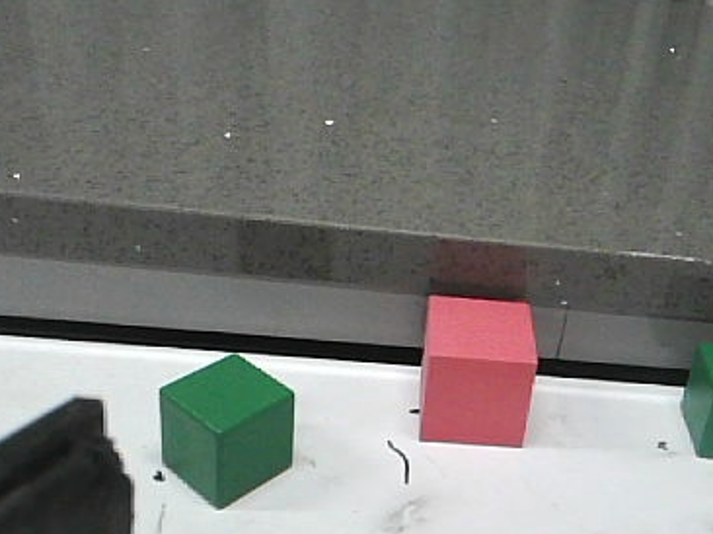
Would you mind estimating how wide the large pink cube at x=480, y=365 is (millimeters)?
60
